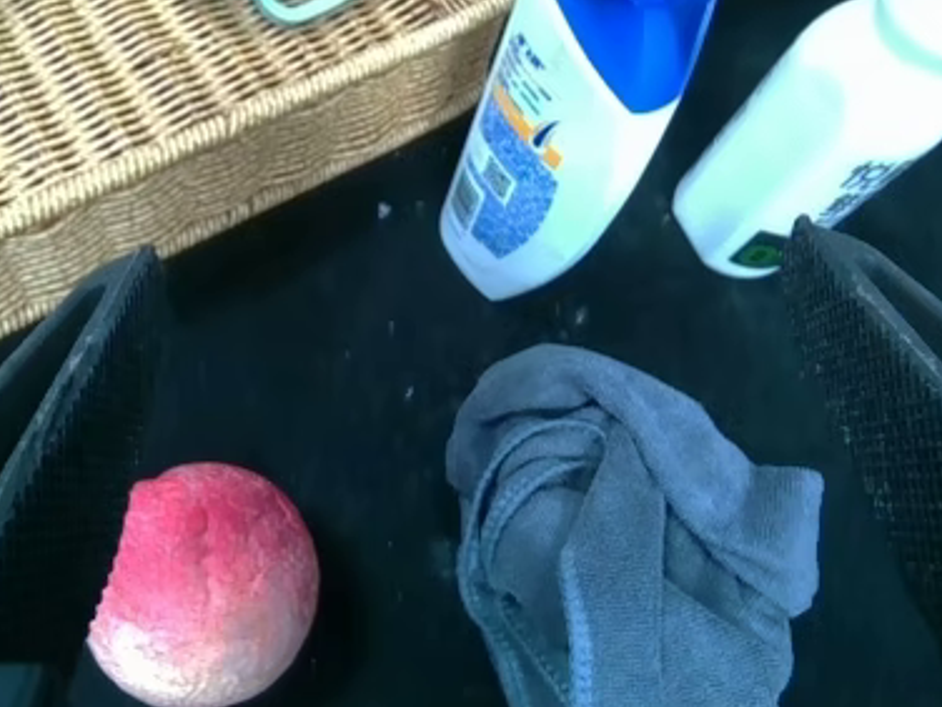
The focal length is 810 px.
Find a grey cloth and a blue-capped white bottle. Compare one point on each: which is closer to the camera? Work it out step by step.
Grey cloth: pixel (637, 557), depth ≈ 22.2 cm
Blue-capped white bottle: pixel (610, 18), depth ≈ 19.7 cm
Depths: 19.7 < 22.2
Closer: blue-capped white bottle
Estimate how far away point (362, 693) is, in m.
0.258
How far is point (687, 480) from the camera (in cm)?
25.0
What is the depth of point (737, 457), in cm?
25.7
